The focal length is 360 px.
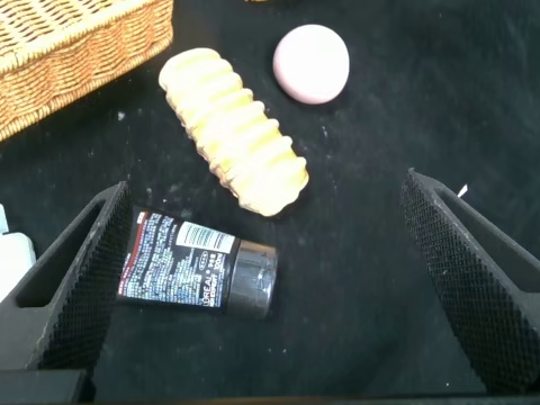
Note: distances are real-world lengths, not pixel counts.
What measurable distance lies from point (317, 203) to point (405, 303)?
10.7cm

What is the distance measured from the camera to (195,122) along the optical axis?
26.7 centimetres

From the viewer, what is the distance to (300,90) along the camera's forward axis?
1.034 feet

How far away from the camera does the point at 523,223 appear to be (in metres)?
0.377

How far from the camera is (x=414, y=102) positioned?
1.257 ft

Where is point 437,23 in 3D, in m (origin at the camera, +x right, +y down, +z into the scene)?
(0.192, -0.208, 0.436)

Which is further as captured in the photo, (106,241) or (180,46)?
(180,46)

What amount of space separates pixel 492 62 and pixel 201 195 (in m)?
0.387

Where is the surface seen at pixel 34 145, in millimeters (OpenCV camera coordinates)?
(-171, -41, 248)

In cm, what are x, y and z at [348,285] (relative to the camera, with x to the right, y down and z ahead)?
(6.1, 6.5, 29.5)

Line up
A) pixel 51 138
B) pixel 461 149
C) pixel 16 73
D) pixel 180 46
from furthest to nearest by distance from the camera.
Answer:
1. pixel 461 149
2. pixel 180 46
3. pixel 51 138
4. pixel 16 73

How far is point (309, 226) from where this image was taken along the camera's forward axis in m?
0.300

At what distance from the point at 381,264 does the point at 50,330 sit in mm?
282

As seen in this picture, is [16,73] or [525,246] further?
[525,246]

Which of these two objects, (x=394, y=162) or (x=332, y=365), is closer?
(x=332, y=365)

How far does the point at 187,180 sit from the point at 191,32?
0.477ft

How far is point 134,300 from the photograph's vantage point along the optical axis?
0.743ft

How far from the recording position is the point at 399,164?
35.1 centimetres

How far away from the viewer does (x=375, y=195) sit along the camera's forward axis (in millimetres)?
331

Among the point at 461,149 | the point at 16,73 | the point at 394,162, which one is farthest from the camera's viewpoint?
the point at 461,149

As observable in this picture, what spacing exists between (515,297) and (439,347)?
0.846 feet

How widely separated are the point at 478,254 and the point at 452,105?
0.362 m

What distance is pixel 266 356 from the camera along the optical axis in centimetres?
25.6
